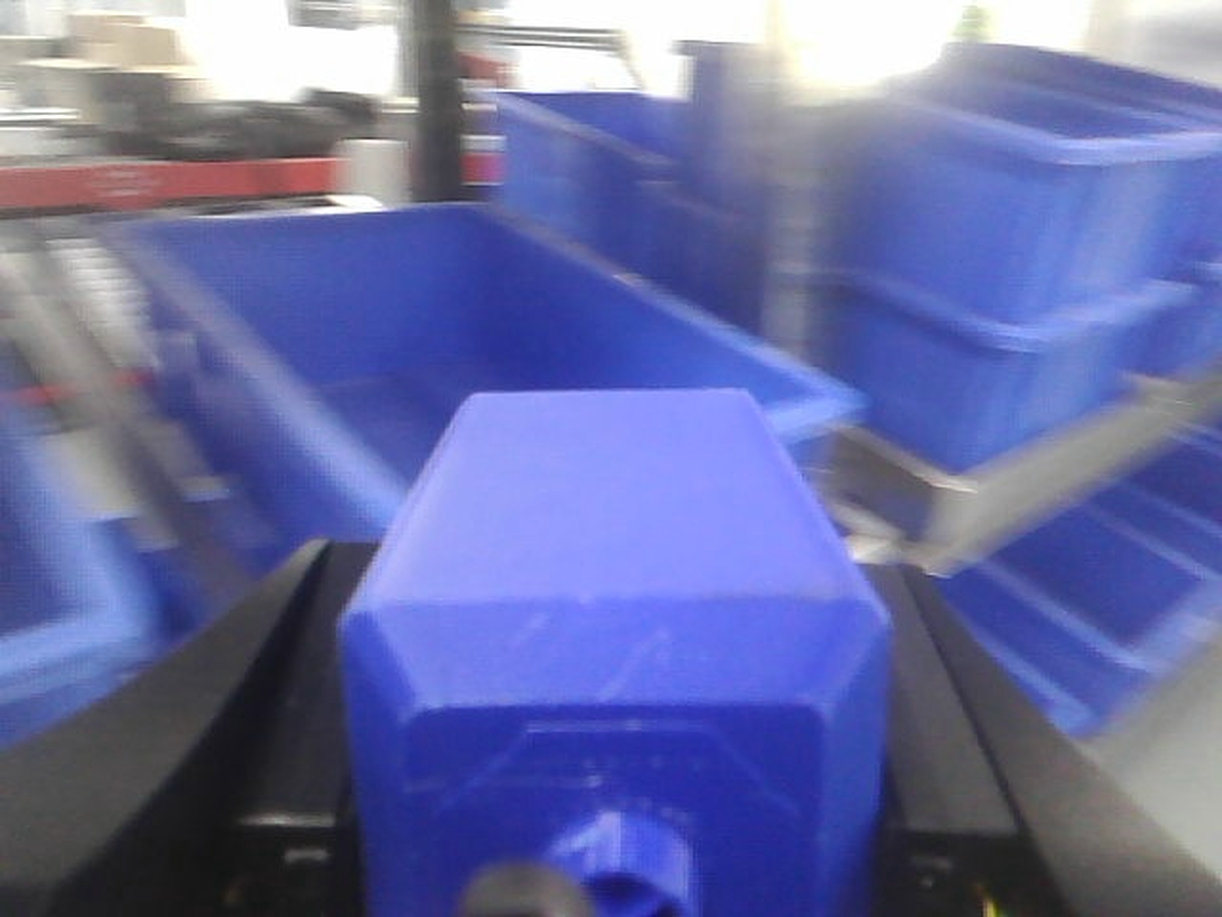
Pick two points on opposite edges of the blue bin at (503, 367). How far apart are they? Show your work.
True span ≈ 46.0 cm
Edges: (160, 388), (776, 351)
Span in the image = √((776 - 160)² + (388 - 351)²) = 617 px
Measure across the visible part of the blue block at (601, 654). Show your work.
True span ≈ 4.2 cm
Edges: (344, 654), (886, 654)
Span in the image = 886 - 344 = 542 px
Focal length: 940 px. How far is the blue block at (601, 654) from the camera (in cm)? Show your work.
Distance = focal length · true span / span in the image = 940 · 4.2 / 542 = 7.3 cm
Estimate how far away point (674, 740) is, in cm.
6.8
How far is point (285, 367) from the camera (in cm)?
87.1
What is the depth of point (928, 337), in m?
0.864
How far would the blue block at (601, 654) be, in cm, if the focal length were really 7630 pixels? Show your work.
Distance = focal length · true span / span in the image = 7630 · 4.2 / 542 = 59.1 cm
